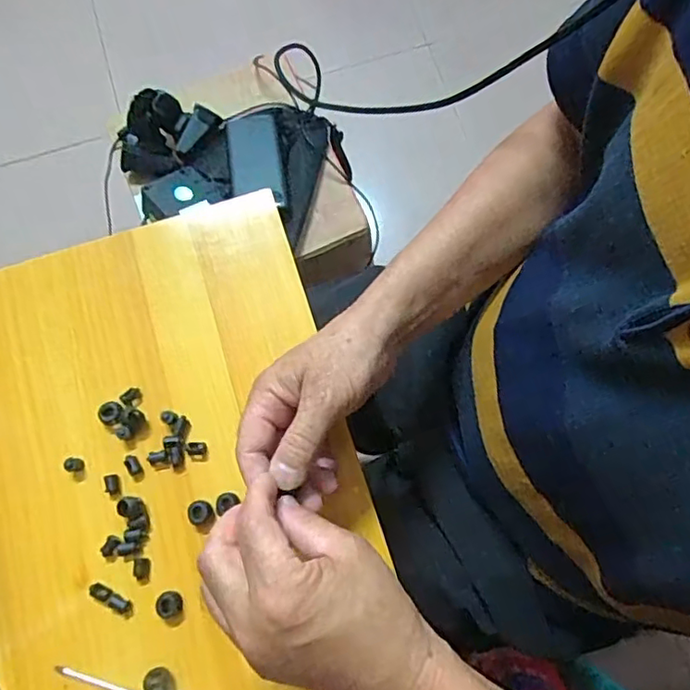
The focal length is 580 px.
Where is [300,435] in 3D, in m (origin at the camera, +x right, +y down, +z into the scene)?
(-0.026, 0.054, 0.351)

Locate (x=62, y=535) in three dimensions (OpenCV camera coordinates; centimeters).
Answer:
(-20.6, 14.0, 43.8)

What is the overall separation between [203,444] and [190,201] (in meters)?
0.42

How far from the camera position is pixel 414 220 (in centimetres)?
99.4

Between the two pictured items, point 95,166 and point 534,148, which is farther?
point 95,166

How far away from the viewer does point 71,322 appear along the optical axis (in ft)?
1.54

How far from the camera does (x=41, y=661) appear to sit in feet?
1.38

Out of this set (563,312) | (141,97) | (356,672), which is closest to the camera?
(356,672)

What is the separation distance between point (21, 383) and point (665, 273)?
44.9cm

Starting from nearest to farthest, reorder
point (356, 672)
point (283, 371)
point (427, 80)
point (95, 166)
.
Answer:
point (356, 672) < point (283, 371) < point (95, 166) < point (427, 80)

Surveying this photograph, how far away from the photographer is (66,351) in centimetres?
46.6

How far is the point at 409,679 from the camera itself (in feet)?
0.92

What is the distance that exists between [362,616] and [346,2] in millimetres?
1363

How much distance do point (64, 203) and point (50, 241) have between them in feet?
0.33

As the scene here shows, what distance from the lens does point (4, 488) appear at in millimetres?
446

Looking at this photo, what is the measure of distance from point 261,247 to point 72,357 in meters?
0.17

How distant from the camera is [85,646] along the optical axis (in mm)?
418

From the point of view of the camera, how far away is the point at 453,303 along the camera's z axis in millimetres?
410

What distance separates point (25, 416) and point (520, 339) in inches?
14.59

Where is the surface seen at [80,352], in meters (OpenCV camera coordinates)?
(-0.205, 0.006, 0.464)

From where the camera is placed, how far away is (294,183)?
79.7cm

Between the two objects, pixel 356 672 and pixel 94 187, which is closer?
pixel 356 672

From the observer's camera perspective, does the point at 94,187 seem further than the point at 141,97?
Yes
